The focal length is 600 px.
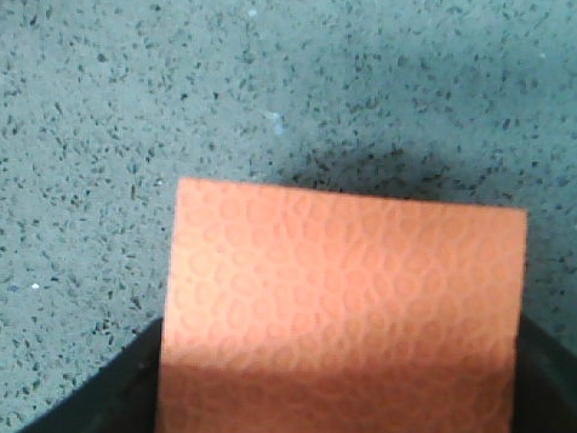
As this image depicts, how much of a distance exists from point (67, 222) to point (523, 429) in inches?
6.24

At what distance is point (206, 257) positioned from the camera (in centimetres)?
10.1

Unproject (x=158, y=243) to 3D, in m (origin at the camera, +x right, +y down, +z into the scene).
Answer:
(-0.041, 0.008, 0.190)

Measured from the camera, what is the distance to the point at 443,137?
181 millimetres

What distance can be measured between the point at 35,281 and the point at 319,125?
101mm

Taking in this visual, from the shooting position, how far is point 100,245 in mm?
193

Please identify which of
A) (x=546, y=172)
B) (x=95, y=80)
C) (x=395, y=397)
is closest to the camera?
(x=395, y=397)

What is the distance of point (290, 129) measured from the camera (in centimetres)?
18.8

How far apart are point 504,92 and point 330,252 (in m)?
0.108

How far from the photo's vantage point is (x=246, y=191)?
0.337ft

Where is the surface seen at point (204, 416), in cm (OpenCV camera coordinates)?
(-1.1, 2.6, 8.0)

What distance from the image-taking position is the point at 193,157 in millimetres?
191

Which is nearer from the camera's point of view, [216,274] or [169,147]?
[216,274]

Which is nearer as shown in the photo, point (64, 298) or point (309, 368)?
point (309, 368)

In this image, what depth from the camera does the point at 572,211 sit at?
174 mm

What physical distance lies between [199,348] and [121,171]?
11.0cm

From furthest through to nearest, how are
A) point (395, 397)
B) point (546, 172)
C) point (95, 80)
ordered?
point (95, 80)
point (546, 172)
point (395, 397)

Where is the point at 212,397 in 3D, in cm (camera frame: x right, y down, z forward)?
(-1.0, 2.5, 8.5)

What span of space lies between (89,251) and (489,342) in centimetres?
13.5

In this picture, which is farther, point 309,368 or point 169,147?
point 169,147

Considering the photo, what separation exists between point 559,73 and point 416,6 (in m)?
0.049

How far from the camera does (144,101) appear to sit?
0.642 ft

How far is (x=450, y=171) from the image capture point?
180 millimetres
